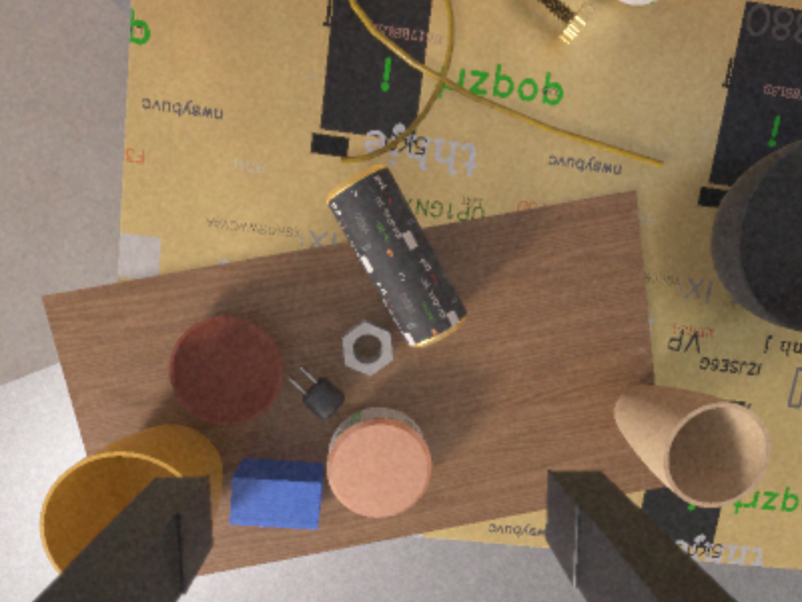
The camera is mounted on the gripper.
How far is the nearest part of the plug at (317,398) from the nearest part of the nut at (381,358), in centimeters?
2.0 cm
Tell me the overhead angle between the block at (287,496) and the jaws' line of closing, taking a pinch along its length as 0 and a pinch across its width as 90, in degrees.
6°
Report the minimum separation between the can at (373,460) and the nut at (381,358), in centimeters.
3.2 cm
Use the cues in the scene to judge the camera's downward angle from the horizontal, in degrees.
82°
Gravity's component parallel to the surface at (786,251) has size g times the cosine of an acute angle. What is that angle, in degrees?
90°
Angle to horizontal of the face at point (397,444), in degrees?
0°
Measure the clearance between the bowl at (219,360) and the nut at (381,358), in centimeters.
5.0 cm
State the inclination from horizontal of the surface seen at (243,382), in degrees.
1°
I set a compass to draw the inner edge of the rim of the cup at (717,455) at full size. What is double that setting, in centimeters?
7.0 cm
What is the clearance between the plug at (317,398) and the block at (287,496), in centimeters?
4.5 cm
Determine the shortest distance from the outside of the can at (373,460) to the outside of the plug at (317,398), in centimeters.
1.5 cm
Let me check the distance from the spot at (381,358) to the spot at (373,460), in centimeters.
8.2 cm
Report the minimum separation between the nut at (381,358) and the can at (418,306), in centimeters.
0.8 cm
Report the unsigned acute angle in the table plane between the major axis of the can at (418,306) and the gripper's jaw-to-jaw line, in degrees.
61°
